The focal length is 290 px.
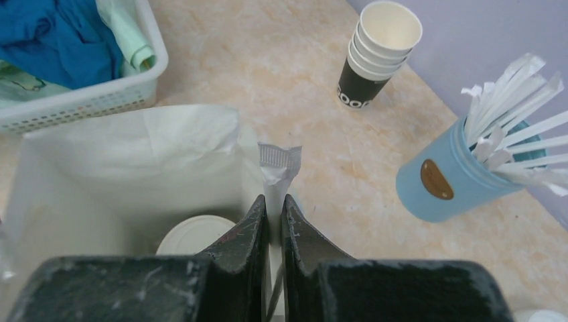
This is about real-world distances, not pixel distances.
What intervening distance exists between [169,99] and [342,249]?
35.7 centimetres

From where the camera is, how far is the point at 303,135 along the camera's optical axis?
0.48 metres

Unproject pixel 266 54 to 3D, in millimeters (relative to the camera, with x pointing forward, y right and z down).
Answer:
(544, -34, -203)

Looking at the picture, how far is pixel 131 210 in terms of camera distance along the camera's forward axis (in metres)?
0.24

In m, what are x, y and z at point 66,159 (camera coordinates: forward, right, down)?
(0.170, -0.129, -0.002)

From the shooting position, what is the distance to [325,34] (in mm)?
589

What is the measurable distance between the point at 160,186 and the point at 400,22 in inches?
15.43

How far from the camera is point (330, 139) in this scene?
482 mm

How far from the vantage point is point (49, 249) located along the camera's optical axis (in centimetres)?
16.4

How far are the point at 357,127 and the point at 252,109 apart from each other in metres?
0.18

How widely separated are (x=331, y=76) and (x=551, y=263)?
0.46 meters

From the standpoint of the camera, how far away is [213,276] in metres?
0.04

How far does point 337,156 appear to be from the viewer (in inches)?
18.49

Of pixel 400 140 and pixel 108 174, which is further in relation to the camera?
pixel 400 140

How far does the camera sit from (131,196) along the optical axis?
22.1cm

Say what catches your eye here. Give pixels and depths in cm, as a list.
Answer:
- wrapped stick (279, 164): 12.4 cm

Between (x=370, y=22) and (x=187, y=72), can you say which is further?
(x=187, y=72)
